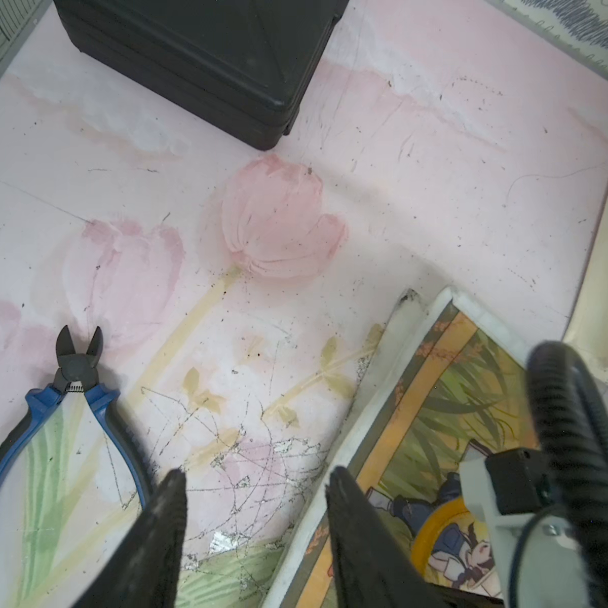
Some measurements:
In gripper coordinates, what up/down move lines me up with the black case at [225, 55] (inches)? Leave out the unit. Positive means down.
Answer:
-4.7
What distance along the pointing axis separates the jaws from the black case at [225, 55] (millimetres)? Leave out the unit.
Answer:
216
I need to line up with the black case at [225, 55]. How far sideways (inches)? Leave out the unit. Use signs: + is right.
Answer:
-0.9
